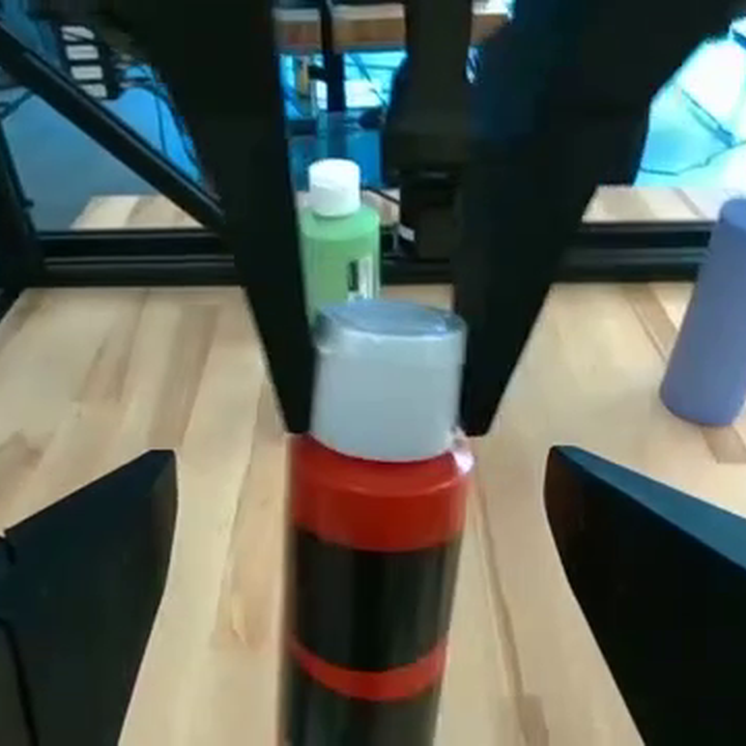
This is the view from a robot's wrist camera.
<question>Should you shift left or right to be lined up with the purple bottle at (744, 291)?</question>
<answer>right</answer>
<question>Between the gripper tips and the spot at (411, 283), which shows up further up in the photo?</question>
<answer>the spot at (411, 283)</answer>
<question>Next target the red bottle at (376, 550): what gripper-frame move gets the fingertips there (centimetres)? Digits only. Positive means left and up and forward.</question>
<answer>0.0, -1.1, -0.4</answer>
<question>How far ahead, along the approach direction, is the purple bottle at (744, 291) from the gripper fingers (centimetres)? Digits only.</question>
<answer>26.6</answer>
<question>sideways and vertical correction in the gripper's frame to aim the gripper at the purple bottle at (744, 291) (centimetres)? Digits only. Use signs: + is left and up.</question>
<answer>-22.7, -3.5</answer>
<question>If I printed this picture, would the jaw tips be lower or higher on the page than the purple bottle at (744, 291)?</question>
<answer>lower</answer>
